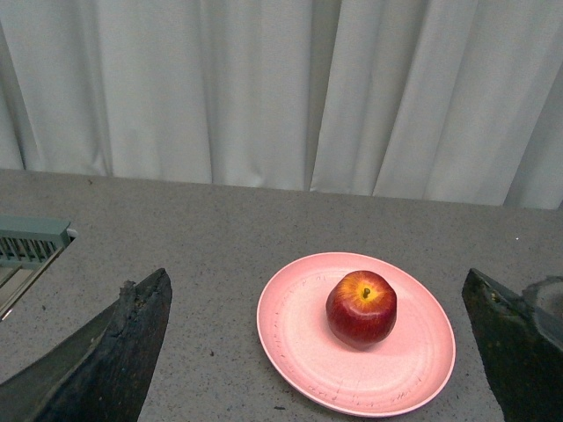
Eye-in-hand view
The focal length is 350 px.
[request] Are the jaws located left of the apple in this frame? Write 1 for yes and 0 for no.
[reply] 1
[request] jaws right of the plate @ column 391, row 378? Write 1 for yes and 0 for no.
[reply] 0
[request] Is 40cm of forward travel too little to carry the fingertips to the point where they line up with the apple? Write 1 for yes and 0 for no.
[reply] 0
[request] Vertical direction only, in the image: which way is the plate @ column 391, row 378 from the apple, up or down?
[reply] down
